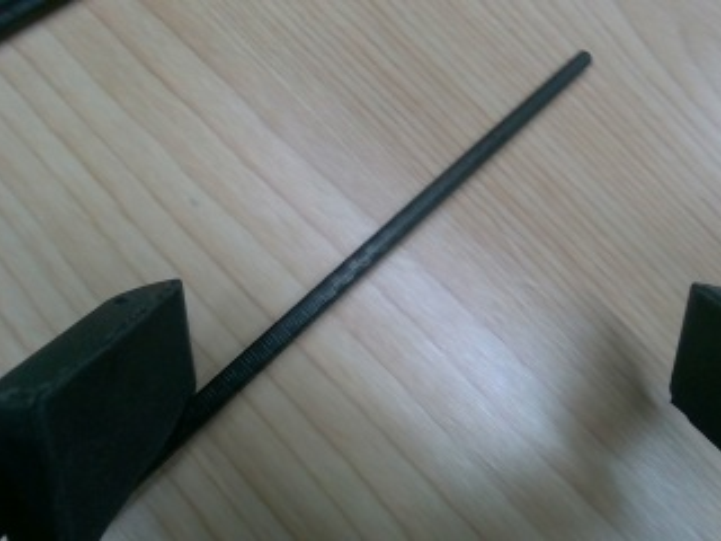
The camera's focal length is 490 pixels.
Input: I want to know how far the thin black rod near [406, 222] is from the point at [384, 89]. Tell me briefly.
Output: Looks like 3.6 cm.
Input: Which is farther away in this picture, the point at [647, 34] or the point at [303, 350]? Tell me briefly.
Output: Probably the point at [647, 34].
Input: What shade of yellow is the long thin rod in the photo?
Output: It's black, not yellow.
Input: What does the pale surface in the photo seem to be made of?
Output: It seems to be made of wood, or a wood-effect material.
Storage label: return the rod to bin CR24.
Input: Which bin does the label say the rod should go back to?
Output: Bin CR24
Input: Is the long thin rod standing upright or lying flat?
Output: Lying flat
